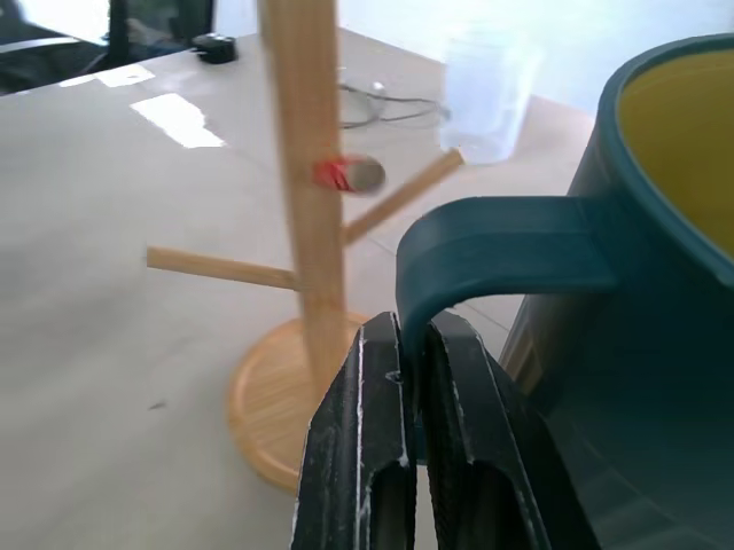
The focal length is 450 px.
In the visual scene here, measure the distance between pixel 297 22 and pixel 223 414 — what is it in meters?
0.22

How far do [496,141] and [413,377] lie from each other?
1.508 ft

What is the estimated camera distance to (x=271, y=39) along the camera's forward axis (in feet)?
0.44

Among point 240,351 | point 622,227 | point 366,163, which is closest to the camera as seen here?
point 622,227

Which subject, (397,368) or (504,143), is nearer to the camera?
(397,368)

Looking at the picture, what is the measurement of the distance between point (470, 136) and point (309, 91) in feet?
1.23

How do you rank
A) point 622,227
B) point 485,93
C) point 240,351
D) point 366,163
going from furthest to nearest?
point 485,93 → point 240,351 → point 366,163 → point 622,227

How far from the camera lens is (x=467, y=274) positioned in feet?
0.22

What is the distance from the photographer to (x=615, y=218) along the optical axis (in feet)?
0.21

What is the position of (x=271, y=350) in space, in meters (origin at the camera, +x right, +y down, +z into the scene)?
(-0.058, 0.049, 0.291)

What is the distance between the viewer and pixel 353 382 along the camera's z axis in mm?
70

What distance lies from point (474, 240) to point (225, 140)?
48.7 centimetres

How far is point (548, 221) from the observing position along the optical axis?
0.07 m

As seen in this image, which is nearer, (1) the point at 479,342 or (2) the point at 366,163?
(1) the point at 479,342

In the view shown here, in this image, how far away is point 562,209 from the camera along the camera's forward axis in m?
0.07

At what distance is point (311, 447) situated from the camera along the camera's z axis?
0.06 meters

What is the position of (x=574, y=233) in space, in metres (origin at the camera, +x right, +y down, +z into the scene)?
(0.033, -0.006, 0.070)

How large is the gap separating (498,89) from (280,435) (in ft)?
1.30

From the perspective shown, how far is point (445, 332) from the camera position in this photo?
0.263ft

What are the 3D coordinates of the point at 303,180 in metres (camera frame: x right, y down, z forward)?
(-0.021, -0.035, 0.166)

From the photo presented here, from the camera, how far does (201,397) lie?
280 millimetres

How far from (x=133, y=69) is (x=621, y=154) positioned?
74.5cm

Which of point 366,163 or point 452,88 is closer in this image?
point 366,163
